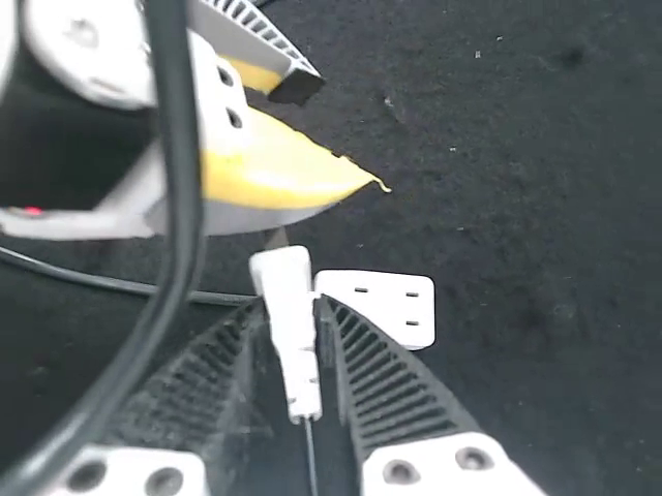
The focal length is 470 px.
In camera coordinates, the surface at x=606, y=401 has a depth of 214 millimetres.
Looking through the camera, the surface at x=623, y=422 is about 212 millimetres away.
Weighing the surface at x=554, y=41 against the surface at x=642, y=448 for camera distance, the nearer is the surface at x=642, y=448.
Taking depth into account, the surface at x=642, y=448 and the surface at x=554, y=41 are 221 millimetres apart.
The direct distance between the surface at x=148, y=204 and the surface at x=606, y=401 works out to 222 millimetres.
